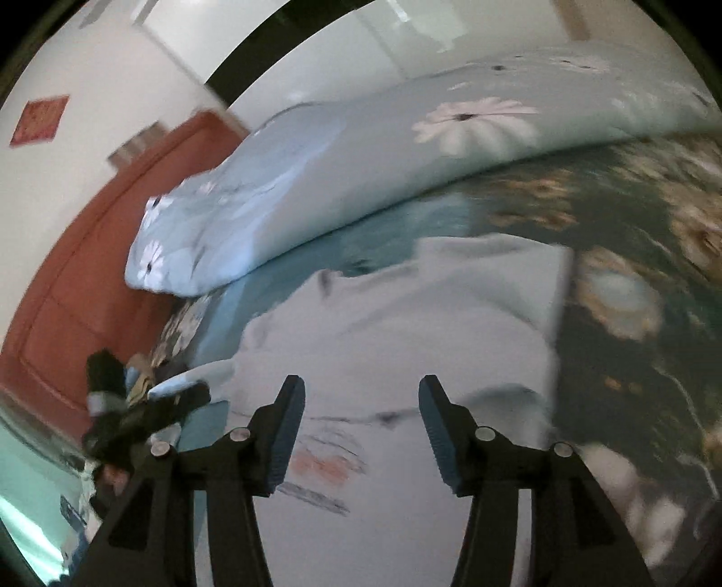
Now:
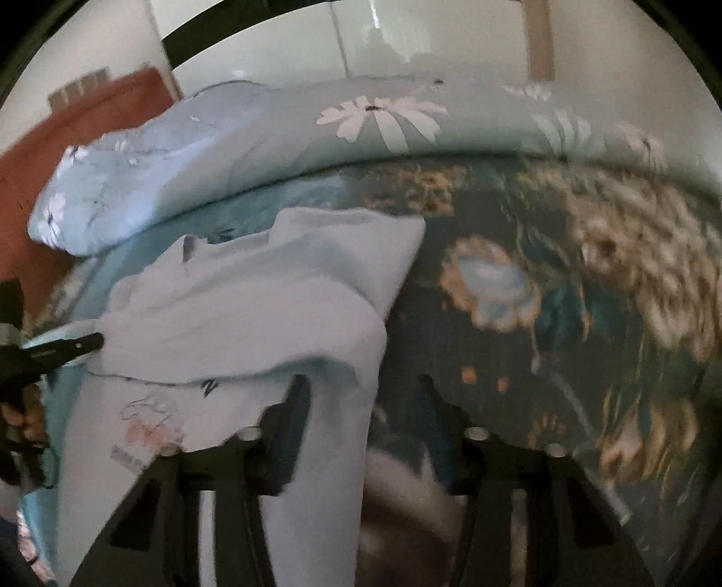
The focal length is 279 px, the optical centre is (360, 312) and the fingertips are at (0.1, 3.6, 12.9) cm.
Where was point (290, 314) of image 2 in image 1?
[461, 343]
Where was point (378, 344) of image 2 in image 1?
[551, 368]
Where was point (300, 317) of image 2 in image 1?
[471, 345]
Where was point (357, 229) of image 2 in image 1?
[508, 257]
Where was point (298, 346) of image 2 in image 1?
[480, 375]
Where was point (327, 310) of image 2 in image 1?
[495, 337]
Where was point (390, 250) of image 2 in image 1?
[544, 277]
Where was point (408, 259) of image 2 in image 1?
[562, 283]
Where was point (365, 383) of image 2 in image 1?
[544, 405]
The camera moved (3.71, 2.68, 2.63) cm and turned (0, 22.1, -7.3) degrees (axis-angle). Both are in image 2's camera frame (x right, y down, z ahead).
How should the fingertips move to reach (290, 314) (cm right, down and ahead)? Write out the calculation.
Match in image 1: (461, 343)
Lens distortion: too large to triangulate
Depth by eye: about 18.1 cm
Right of the camera = (x - centre x) * depth / focal length = (290 - 360) * 18.1 / 279 = -4.5 cm
Down from the camera = (y - centre y) * depth / focal length = (314 - 312) * 18.1 / 279 = 0.1 cm
From the fingertips = (right, down, depth) - fingertips = (-4.5, 0.1, 18.1) - (0.1, 3.6, 12.9) = (-4.6, -3.5, 5.2) cm
Would the fingertips close on that exact spot? no
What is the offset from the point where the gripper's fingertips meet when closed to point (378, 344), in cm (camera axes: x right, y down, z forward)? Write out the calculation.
Match in image 1: (551, 368)
Lens distortion: too large to triangulate
Depth by eye: about 14.8 cm
Right of the camera = (x - centre x) * depth / focal length = (378 - 360) * 14.8 / 279 = 1.0 cm
Down from the camera = (y - centre y) * depth / focal length = (344 - 312) * 14.8 / 279 = 1.7 cm
From the fingertips = (right, down, depth) - fingertips = (1.0, 1.7, 14.8) - (0.1, 3.6, 12.9) = (0.9, -1.9, 1.9) cm
Would the fingertips close on that exact spot? no
